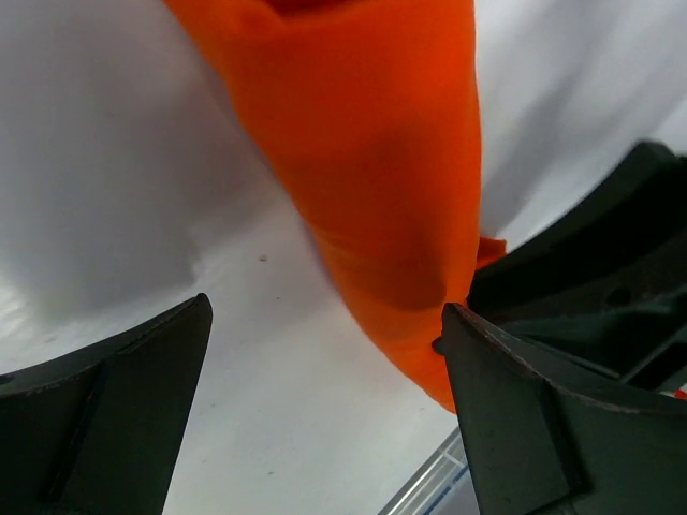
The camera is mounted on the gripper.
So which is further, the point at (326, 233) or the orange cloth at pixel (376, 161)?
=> The point at (326, 233).
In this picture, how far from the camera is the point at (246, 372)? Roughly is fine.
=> 20 centimetres.
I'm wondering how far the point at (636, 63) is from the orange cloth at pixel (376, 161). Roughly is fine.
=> 25 centimetres.
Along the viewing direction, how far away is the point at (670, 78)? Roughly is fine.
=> 31 centimetres.
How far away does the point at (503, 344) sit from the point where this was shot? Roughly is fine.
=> 10 centimetres.
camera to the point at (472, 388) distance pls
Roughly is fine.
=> 11 centimetres.
